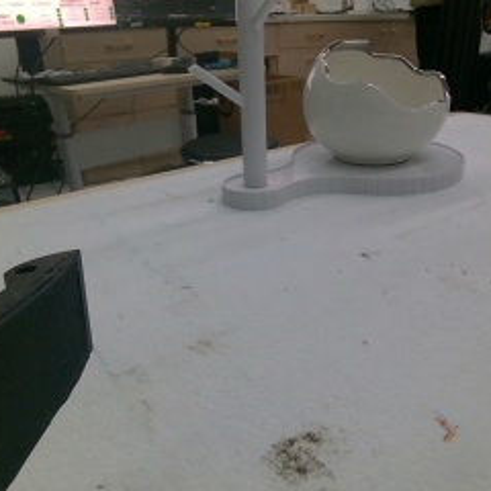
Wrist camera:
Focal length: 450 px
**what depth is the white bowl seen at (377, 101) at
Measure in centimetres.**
The white bowl seen at (377, 101) sits about 37.0cm away.

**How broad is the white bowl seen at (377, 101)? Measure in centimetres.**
Close to 12.6cm.

